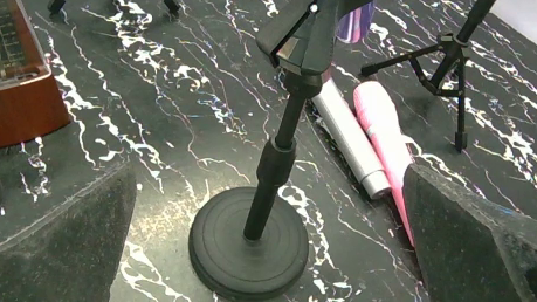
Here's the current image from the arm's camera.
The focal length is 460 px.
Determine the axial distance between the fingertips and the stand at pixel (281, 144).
10.6 centimetres
